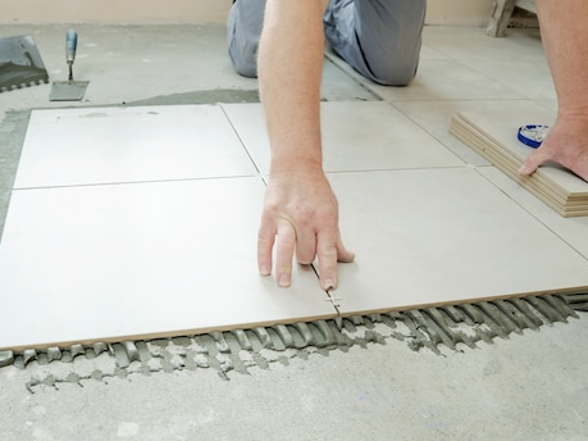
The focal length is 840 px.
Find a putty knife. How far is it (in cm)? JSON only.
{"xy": [69, 85], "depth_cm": 203.5}
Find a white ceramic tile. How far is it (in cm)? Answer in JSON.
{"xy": [135, 264], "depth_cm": 130.9}
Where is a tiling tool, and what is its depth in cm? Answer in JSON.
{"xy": [0, 66], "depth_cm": 207.2}
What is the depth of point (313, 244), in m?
1.26
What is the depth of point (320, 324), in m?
1.24
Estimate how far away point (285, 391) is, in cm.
113.3
